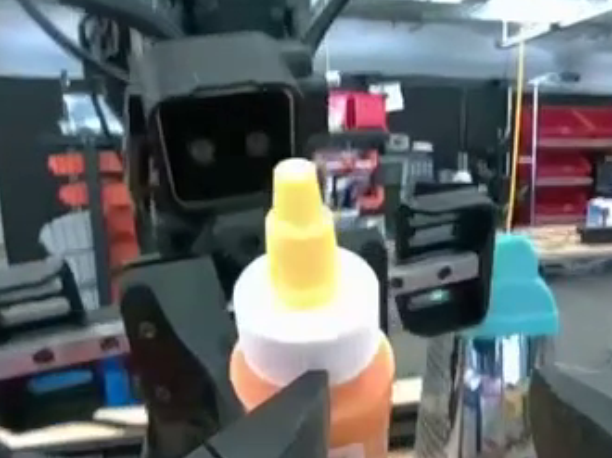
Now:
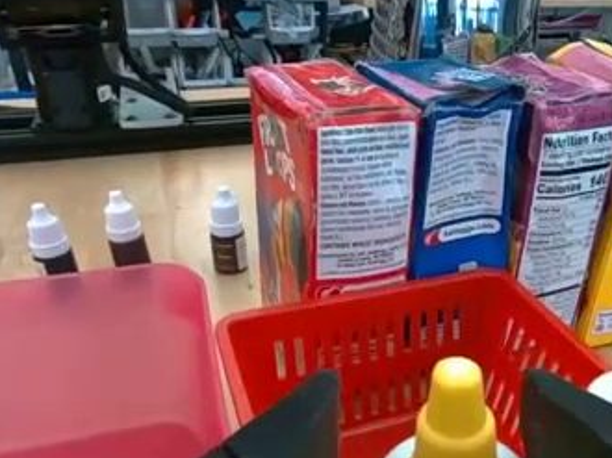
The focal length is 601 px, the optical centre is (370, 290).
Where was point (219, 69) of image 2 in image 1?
hidden
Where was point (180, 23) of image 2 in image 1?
hidden
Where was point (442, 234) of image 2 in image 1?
out of view
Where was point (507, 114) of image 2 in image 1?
out of view
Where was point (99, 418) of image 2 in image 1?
out of view
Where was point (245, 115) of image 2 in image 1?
hidden
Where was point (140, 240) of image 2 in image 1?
out of view
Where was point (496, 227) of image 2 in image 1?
out of view
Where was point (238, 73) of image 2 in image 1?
hidden
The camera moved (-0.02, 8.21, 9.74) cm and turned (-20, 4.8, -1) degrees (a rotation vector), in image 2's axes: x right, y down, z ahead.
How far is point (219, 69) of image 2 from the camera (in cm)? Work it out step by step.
In image 1: hidden, so can't triangulate
Depth by eye ≈ 197.7 cm
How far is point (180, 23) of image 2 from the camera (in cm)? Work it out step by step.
In image 1: hidden, so can't triangulate
Depth by eye ≈ 191.9 cm
